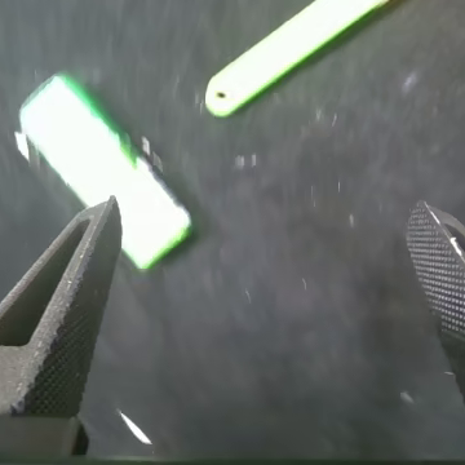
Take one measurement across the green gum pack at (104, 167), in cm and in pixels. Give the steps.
Actual size: about 3.2 cm
Endpoints: (75, 193), (132, 145)
Size in the image = sqrt((132 - 75)^2 + (193 - 145)^2) = 75 px
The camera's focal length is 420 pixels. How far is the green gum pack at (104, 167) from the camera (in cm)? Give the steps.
Distance = focal length * actual size / size in the image = 420 * 3.2 / 75 = 17.9 cm
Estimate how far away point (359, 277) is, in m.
0.184
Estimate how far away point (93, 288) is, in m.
0.109
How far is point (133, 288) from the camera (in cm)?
20.1
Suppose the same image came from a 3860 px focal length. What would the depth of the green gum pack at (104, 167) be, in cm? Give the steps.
Distance = focal length * actual size / size in the image = 3860 * 3.2 / 75 = 164.7 cm
